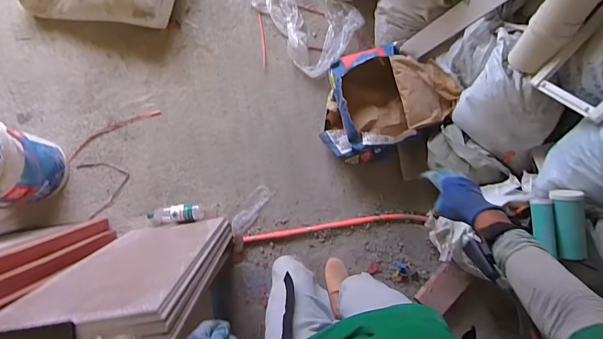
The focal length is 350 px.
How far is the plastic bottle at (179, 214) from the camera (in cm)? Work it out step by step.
Endpoints: (146, 215), (204, 211)
Real size ≈ 22.3 cm
Size in the image = √((204 − 146)² + (215 − 211)²) = 58 px
Depth = focal length × real size / size in the image = 350 × 22.3 / 58 = 134.6 cm
